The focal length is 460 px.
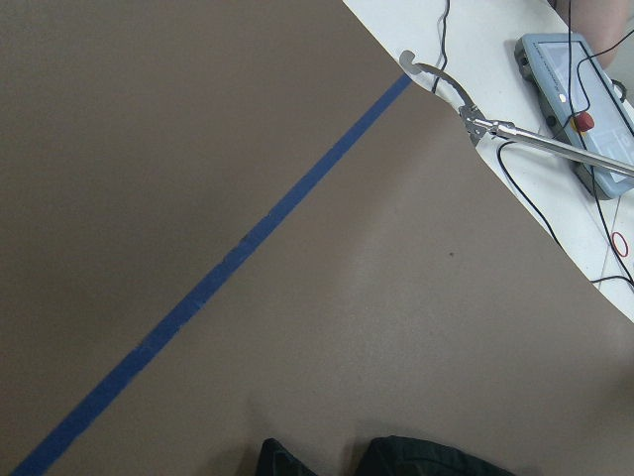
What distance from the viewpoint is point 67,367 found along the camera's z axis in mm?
208

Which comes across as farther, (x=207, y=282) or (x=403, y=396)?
(x=403, y=396)

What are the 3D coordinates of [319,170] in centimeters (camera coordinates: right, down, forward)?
(0.1, -4.9, 32.1)

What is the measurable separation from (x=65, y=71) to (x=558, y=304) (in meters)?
0.414

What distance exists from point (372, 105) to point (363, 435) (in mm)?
246

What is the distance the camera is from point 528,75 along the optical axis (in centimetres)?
74.0

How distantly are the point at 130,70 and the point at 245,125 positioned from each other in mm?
74

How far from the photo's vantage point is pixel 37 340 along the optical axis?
0.205 m

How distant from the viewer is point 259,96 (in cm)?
31.6

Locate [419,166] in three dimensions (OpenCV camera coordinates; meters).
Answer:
(0.083, -0.061, 0.376)

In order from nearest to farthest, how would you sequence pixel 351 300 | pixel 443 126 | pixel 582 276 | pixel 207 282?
pixel 207 282 → pixel 351 300 → pixel 443 126 → pixel 582 276

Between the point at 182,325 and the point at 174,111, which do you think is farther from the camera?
the point at 174,111

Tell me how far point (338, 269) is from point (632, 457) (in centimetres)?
32.1

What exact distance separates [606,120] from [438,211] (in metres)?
0.600

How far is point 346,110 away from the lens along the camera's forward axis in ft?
1.166

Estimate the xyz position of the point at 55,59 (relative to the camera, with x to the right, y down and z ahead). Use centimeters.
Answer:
(-14.4, -10.0, 25.3)

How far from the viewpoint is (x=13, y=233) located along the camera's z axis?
21.5 centimetres

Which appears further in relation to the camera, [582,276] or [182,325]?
[582,276]

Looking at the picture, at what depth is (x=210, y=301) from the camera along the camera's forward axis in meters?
0.251

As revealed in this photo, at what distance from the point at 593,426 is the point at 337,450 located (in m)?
0.250

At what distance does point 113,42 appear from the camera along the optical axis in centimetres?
27.4

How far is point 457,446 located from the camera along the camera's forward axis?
30.0cm

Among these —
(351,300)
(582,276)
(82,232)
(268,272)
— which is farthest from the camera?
(582,276)
